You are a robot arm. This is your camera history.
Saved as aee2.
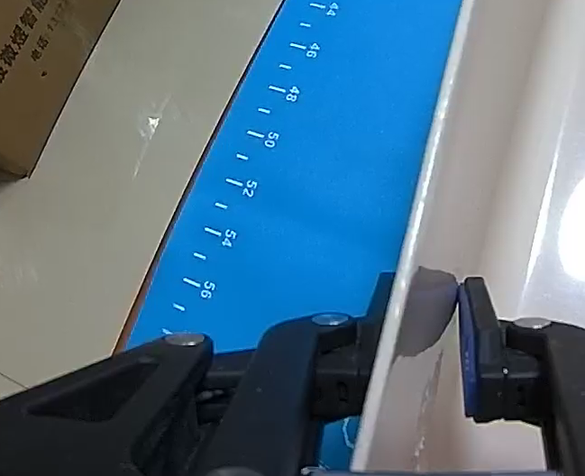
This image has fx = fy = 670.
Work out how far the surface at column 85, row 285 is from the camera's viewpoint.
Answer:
77.3 cm.
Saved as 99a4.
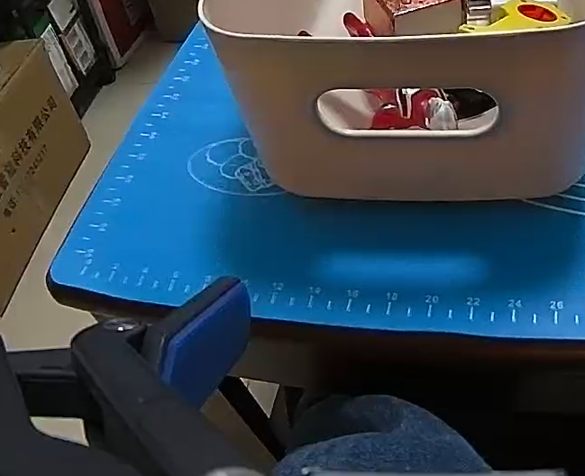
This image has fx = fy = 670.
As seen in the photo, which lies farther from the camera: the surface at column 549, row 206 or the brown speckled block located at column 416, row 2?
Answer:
The brown speckled block located at column 416, row 2.
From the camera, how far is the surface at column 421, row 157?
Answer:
31.5 cm.
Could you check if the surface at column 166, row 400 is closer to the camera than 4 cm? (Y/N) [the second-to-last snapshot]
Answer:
N.
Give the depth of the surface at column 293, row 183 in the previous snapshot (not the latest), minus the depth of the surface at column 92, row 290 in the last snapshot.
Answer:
-13.2 cm.
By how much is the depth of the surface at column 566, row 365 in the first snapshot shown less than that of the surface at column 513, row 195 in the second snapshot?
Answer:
24.6 cm.
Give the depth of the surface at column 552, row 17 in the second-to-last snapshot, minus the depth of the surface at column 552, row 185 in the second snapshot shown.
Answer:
-10.5 cm.
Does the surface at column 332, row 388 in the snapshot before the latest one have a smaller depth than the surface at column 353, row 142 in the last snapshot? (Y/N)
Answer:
Y.
